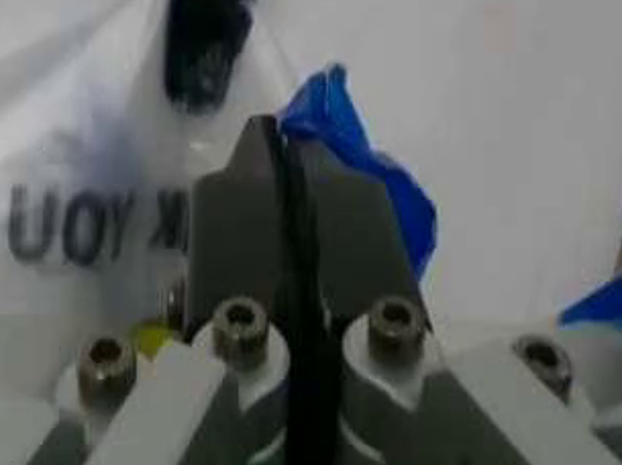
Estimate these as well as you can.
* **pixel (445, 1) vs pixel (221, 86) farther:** Pixel (445, 1)
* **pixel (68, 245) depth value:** 353 mm
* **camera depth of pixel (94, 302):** 374 mm
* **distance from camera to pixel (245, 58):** 422 mm
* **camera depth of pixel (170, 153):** 410 mm
